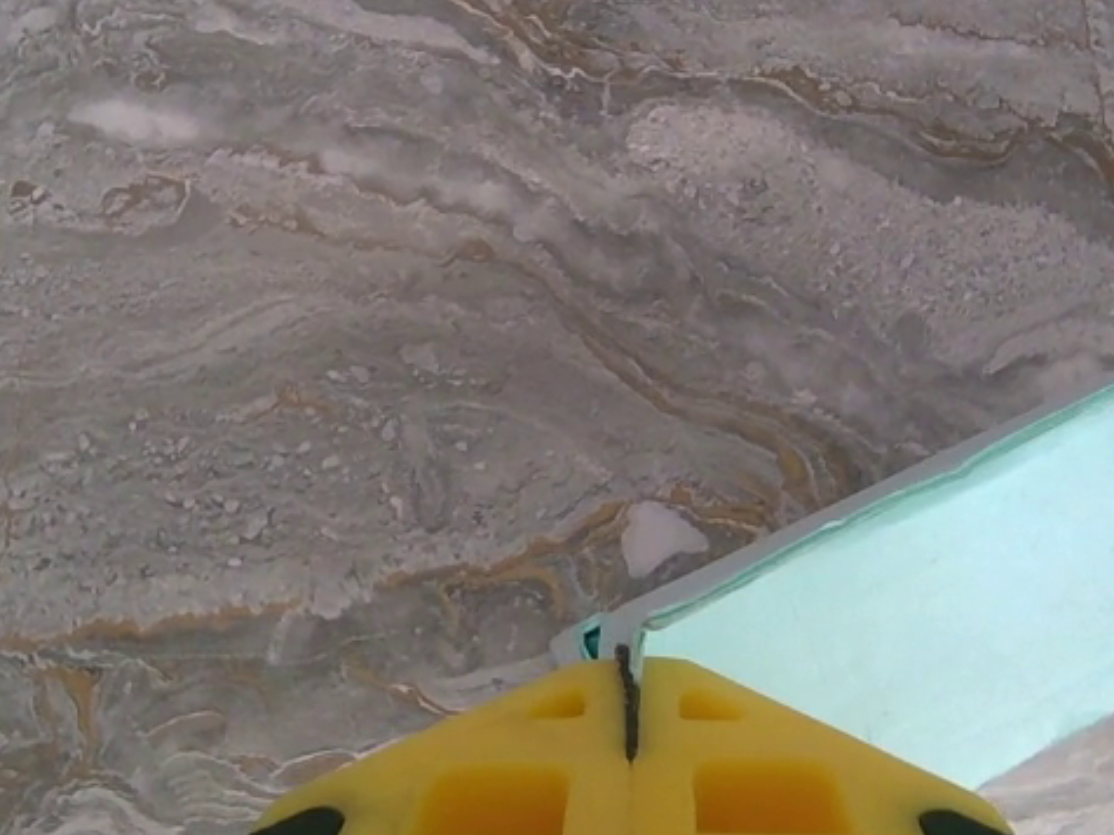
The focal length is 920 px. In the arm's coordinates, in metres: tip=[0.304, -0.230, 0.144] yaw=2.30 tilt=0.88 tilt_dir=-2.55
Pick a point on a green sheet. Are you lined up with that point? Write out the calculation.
Green sheet: pixel (1009, 592)
Going straight down, the gripper lands at: (535, 751)
Offset right in the image ~ 0.056 m
Offset up in the image ~ 0.018 m
Image right, in the arm's axes = (cos(yaw), sin(yaw)) = (cos(2.30), sin(2.30)) = (-0.666, 0.746)
Image up, in the arm's axes = (-sin(yaw), cos(yaw)) = (-0.746, -0.666)
Move = offset right * image right + offset up * image up = 0.056 * (-0.666, 0.746) + 0.018 * (-0.746, -0.666) = (-0.051, 0.030) m
Target = tip + move = (0.304, -0.230) + (-0.051, 0.030) = (0.253, -0.200) m
Distance to move = sqrt((-0.051)**2 + 0.030**2) = 0.059 m
Lined up (within 0.02 m)? 0.059 >= 0.02, so no
